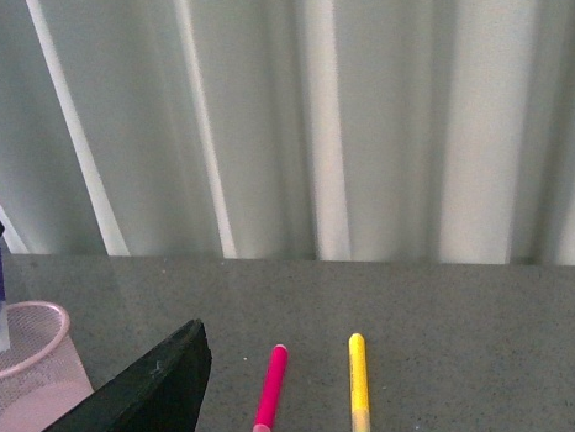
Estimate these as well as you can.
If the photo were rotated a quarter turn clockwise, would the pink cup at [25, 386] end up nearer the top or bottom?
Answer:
Top.
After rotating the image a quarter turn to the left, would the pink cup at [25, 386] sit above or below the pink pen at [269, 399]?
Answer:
Below.
